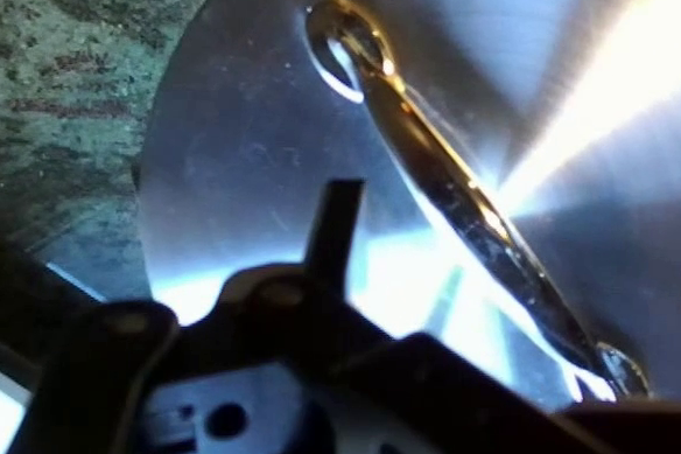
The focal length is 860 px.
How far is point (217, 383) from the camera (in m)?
0.11
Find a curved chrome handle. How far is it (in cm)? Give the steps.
Position in the image: (349, 49)
Edges: (315, 3), (598, 376)
Apparent size = sqrt((598 - 315)^2 + (376 - 3)^2) = 468 px
True size: about 12.2 cm
Distance from the camera = focal length * true size / apparent size = 860 * 12.2 / 468 = 22.4 cm
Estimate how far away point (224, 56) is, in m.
0.23
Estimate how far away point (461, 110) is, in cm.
22.5
